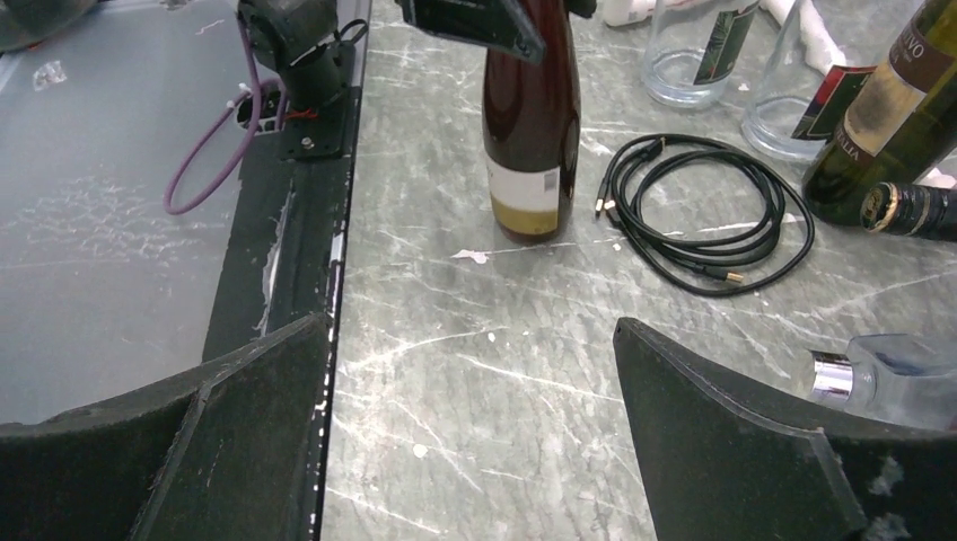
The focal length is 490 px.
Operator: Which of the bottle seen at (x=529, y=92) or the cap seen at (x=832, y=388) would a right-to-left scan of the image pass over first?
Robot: the cap
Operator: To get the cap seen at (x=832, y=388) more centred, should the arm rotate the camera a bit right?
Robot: yes
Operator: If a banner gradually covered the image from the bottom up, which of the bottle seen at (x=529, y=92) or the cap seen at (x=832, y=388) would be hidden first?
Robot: the cap
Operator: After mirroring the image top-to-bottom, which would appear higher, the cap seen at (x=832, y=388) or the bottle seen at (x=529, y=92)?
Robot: the cap
